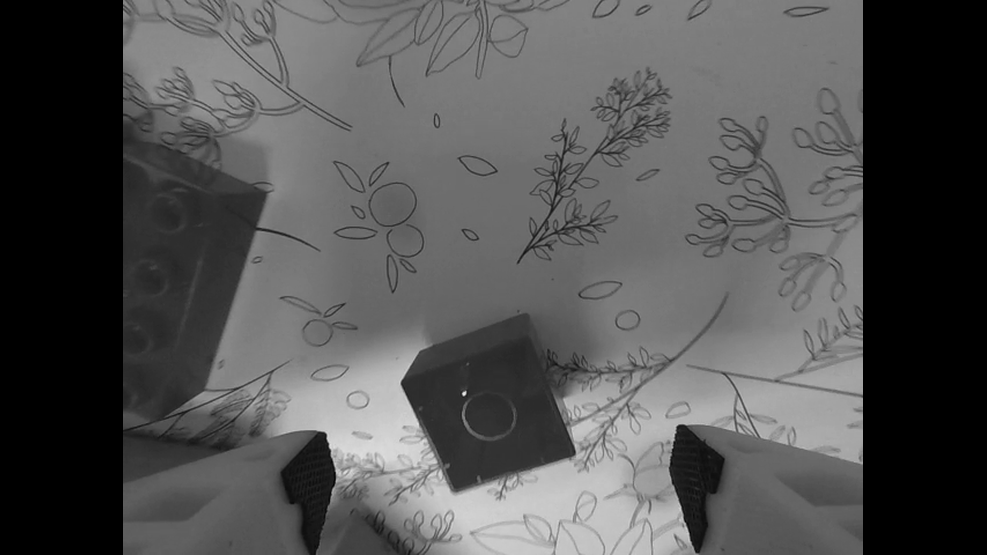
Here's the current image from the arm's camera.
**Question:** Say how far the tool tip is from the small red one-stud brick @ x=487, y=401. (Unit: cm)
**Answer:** 1.3 cm

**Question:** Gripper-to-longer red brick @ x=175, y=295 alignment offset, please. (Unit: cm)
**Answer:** left 7.7 cm / up 2.3 cm

